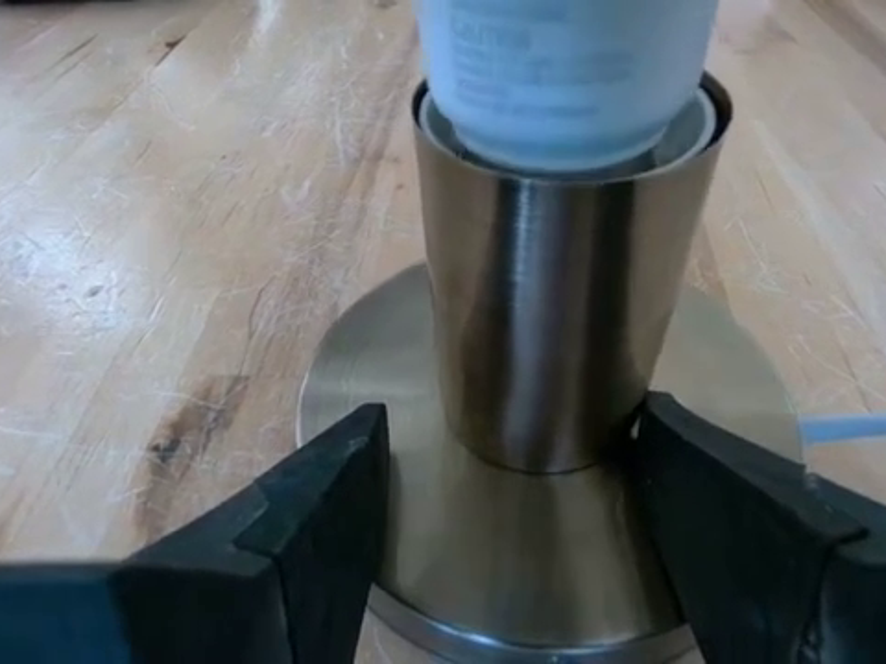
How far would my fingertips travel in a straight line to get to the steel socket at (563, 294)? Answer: 3.8 cm
